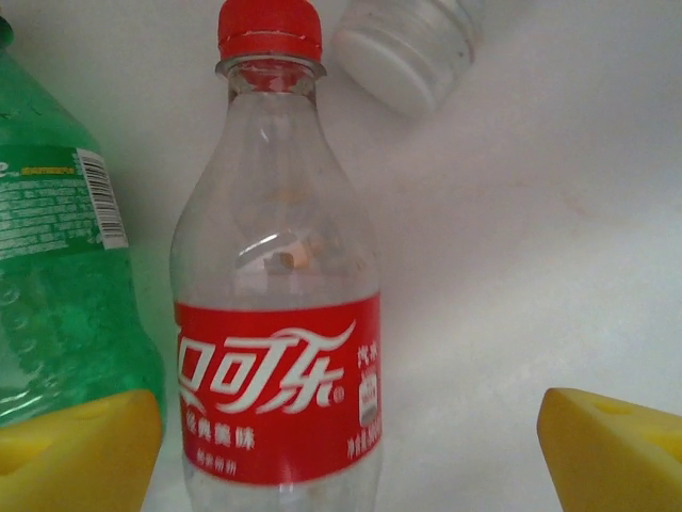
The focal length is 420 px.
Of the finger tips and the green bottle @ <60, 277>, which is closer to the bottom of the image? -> the finger tips
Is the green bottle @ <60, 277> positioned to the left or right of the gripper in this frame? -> left
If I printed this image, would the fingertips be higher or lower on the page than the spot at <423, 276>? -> lower
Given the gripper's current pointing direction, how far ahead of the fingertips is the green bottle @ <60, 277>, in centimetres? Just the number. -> 3.1
